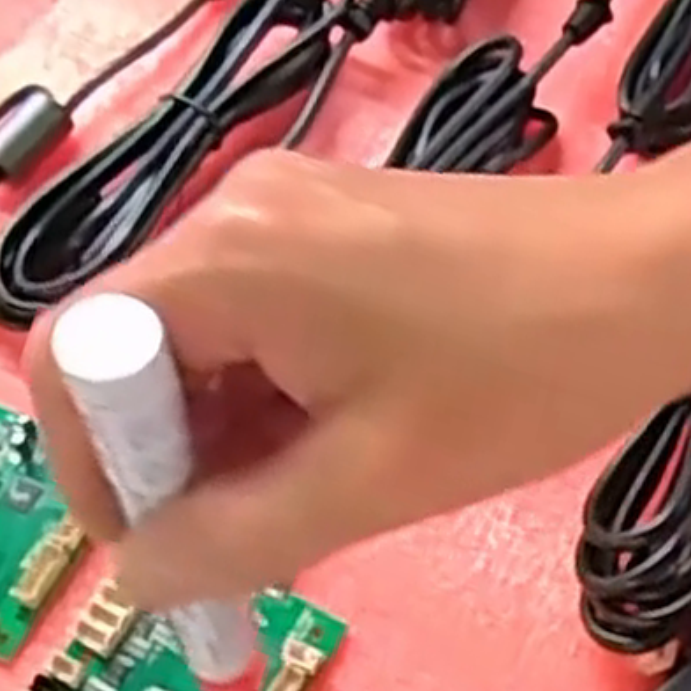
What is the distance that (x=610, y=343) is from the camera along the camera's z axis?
193mm

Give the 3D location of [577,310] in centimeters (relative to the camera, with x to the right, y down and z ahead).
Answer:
(3.3, -0.5, 19.1)

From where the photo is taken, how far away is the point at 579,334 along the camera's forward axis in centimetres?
19.1

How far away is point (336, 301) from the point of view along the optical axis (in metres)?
0.19

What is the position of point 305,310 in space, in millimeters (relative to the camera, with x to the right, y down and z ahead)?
(-6, -5, 191)

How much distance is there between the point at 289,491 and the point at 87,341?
0.04 m

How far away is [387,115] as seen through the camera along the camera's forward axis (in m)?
0.43

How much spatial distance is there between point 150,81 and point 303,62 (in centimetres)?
5.7

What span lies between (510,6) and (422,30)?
37 millimetres

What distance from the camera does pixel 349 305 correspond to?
191mm

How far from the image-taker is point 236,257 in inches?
7.56

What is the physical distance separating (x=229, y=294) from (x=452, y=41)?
0.28m

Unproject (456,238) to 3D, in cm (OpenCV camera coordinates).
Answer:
(1.6, -1.5, 19.5)

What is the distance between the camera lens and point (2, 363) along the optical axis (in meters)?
0.39

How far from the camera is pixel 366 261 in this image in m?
0.19

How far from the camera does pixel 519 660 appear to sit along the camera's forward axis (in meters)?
0.33

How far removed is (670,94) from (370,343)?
244 mm
